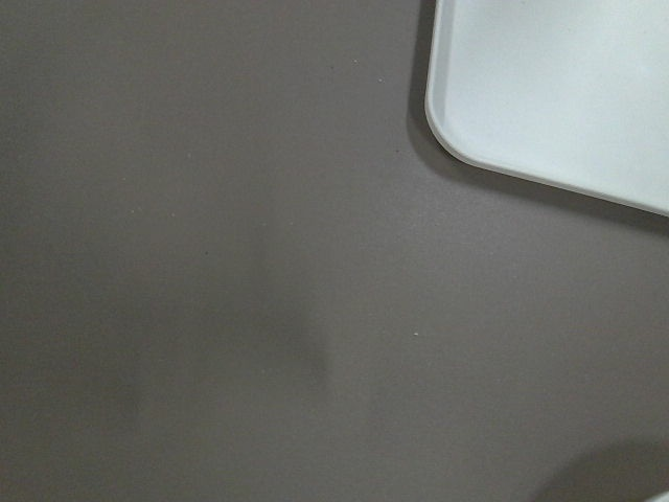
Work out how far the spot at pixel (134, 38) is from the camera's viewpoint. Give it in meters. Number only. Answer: 0.250
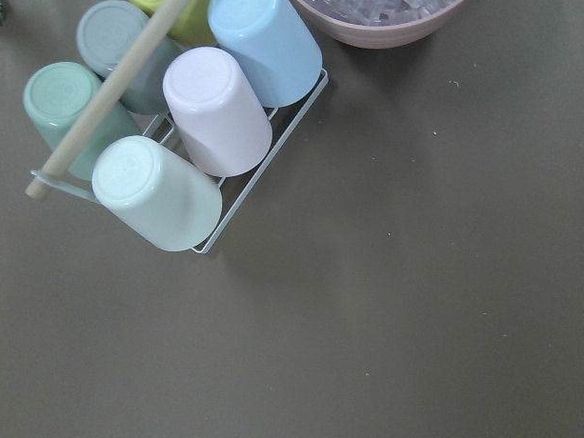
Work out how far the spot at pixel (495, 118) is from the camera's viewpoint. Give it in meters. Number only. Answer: 0.432
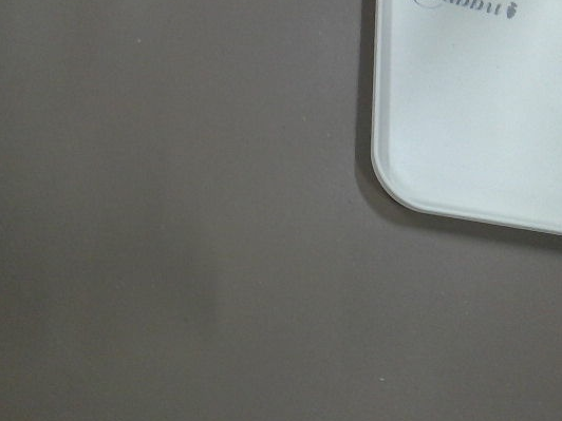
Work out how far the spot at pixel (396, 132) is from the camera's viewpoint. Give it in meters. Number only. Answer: 0.314
